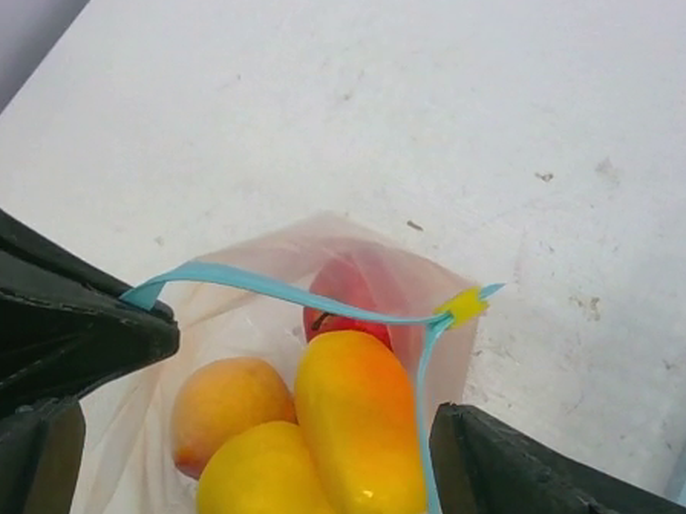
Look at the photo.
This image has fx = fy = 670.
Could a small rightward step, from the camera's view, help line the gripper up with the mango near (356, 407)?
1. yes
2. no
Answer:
1.
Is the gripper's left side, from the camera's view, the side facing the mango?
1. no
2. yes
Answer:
1.
